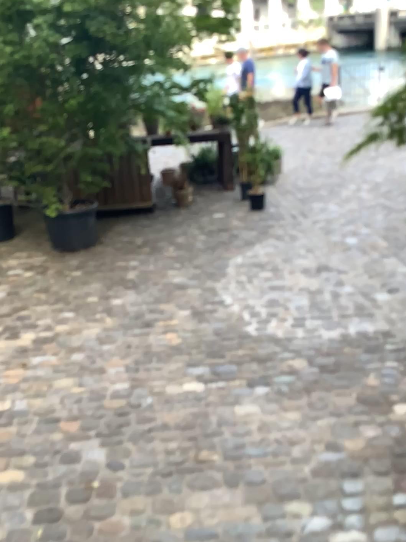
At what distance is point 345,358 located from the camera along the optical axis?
10.6 feet

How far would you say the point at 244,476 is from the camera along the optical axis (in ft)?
7.74

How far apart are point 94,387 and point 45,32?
2.87 metres

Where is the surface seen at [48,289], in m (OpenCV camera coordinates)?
(-1.15, 0.14, 4.48)

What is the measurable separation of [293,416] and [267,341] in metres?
0.77

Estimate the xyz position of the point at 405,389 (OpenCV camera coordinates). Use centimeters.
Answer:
(94, 55, 289)

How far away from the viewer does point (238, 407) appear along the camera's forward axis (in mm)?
2820

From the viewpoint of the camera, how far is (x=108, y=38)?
15.8 feet

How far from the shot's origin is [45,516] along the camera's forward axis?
219 centimetres

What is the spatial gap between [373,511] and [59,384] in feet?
5.35

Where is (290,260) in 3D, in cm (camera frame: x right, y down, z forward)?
(68, -8, 476)

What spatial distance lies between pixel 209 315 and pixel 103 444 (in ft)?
4.70

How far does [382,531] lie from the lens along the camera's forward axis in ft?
6.82

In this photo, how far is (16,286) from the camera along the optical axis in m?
4.57

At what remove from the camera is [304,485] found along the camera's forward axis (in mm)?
2300

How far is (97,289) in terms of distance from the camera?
4.43 meters
